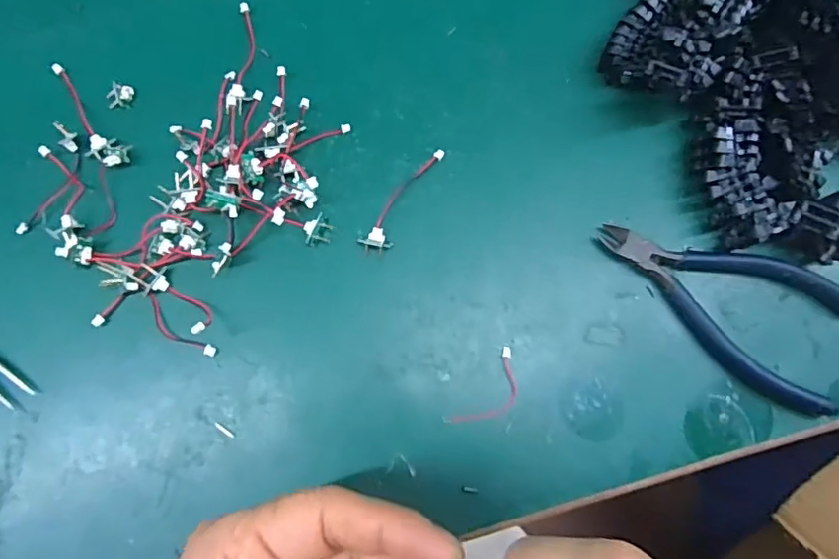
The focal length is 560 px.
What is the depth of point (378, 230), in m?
0.281
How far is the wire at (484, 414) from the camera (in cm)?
25.1
